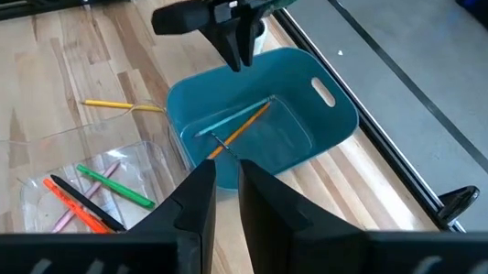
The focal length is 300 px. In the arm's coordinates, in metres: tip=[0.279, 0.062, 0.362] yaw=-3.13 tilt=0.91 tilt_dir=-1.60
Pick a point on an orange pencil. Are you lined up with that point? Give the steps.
Orange pencil: pixel (92, 222)
Spot straight below the gripper: (194, 269)
Error right in the picture ≈ -0.156 m
Error up in the picture ≈ 0.061 m
Picture right, in the arm's axes = (cos(yaw), sin(yaw)) = (cos(-3.13), sin(-3.13)) = (-1.000, -0.012)
Picture up, in the arm's axes = (-sin(yaw), cos(yaw)) = (0.012, -1.000)
Move = error right · picture right + error up · picture up = -0.156 · (-1.000, -0.012) + 0.061 · (0.012, -1.000) = (0.157, -0.059) m
Target = tip + move = (0.279, 0.062) + (0.157, -0.059) = (0.436, 0.003) m
Distance to move = √(0.157² + (-0.059)²) = 0.168 m
Lined up (within 0.02 m)? 0.168 ≥ 0.02, so no
